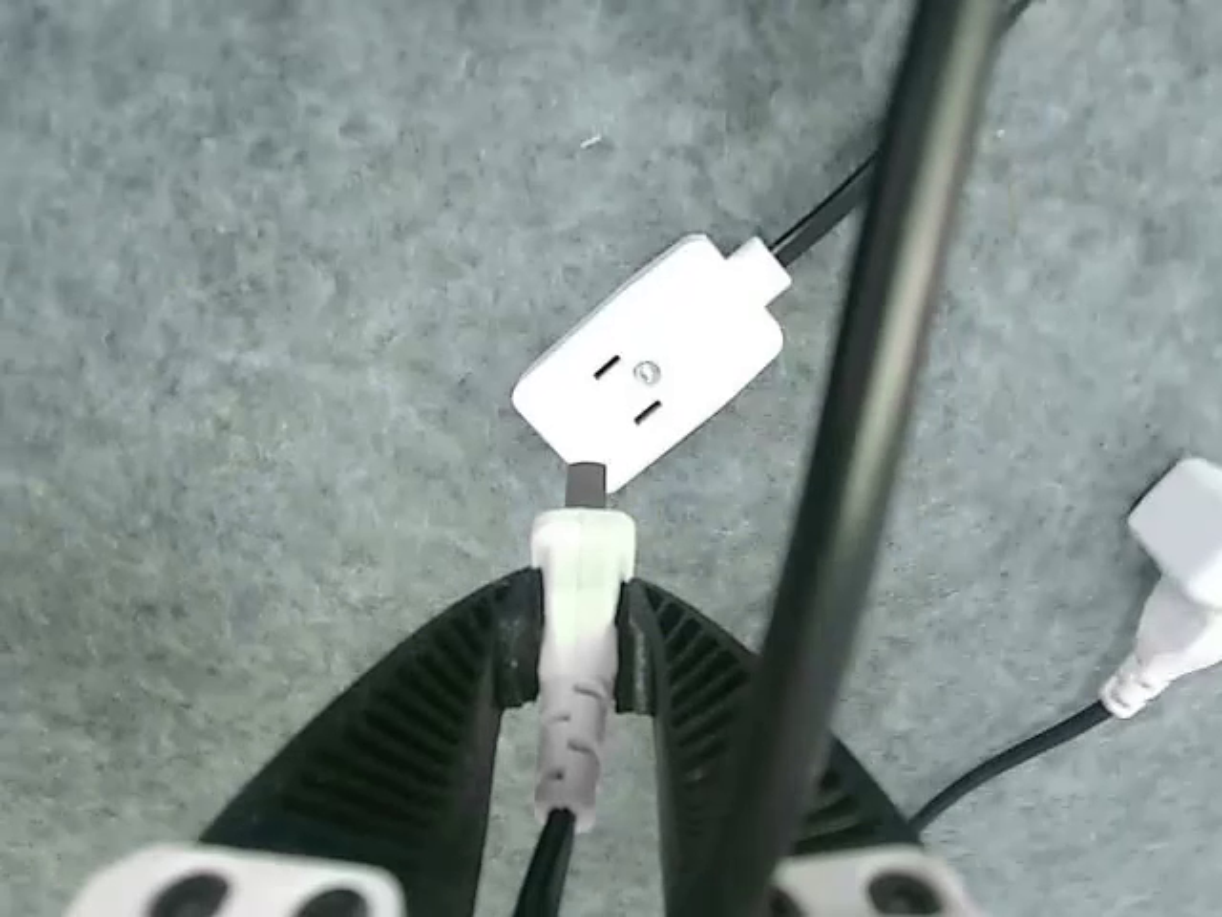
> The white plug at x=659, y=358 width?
1.2 inches.
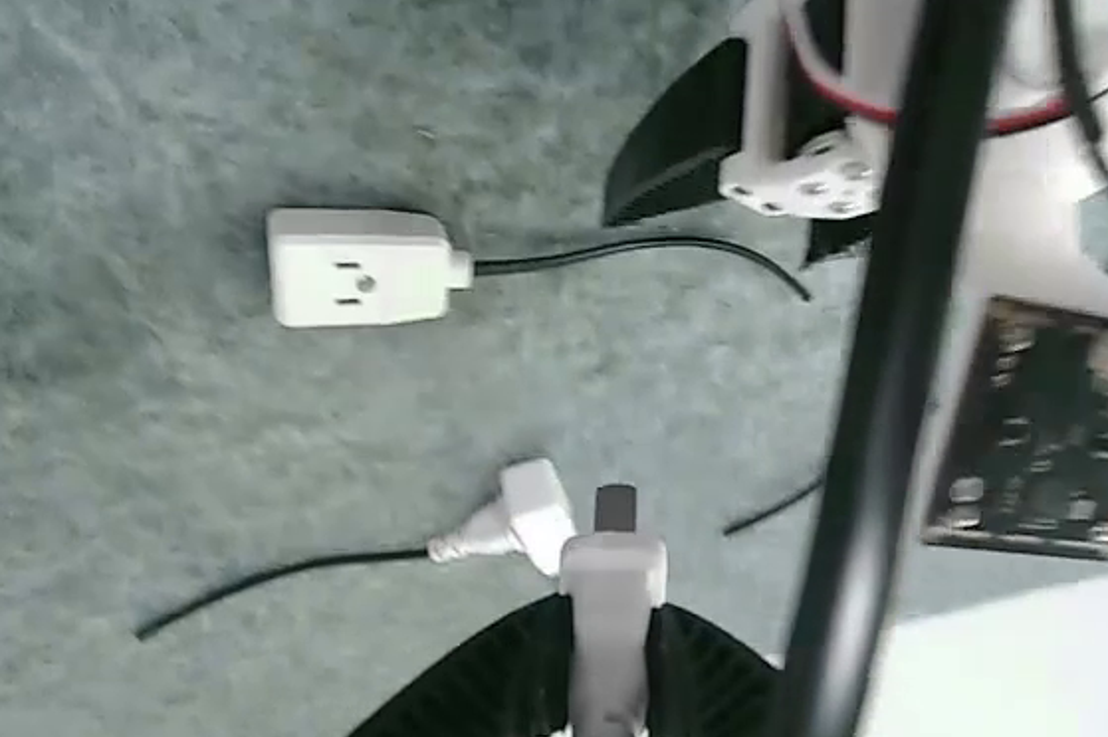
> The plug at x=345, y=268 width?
1.3 inches.
